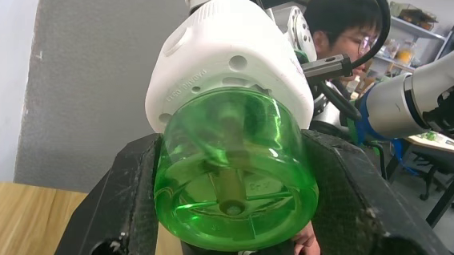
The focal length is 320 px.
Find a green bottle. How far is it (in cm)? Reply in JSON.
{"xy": [235, 185], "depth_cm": 7.9}
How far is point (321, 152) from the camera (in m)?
0.08
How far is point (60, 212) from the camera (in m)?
0.47
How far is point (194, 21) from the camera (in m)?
0.11
